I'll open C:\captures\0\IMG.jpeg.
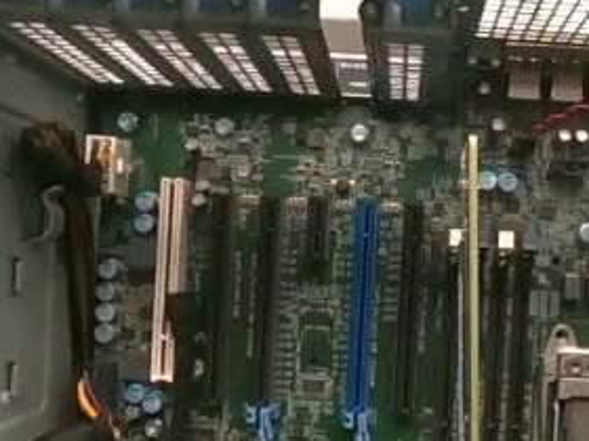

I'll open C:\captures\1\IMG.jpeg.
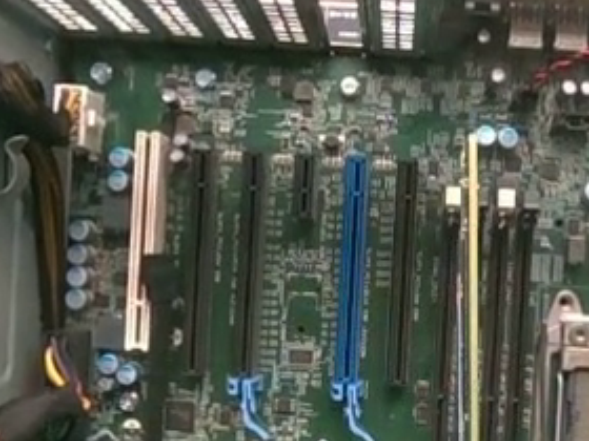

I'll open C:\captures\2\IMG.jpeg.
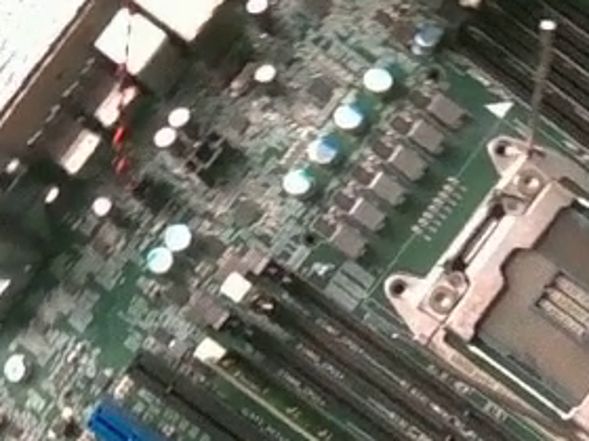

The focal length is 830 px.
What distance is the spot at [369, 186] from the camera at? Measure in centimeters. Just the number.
26.6
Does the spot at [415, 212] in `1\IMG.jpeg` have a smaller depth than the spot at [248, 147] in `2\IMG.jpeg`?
no
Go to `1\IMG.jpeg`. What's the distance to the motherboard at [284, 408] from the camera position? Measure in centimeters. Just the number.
33.5
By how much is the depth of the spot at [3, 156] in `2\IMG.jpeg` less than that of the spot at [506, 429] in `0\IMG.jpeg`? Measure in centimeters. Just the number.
8.6
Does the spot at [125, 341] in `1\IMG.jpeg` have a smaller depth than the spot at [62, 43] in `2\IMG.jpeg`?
no
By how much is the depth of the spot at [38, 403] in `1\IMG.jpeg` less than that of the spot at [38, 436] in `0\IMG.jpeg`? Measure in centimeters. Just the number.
5.4
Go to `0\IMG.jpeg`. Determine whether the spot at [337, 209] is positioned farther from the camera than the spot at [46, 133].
yes
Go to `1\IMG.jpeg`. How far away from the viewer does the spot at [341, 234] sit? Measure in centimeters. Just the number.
33.1
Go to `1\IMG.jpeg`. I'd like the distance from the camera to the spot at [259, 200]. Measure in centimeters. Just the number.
33.6
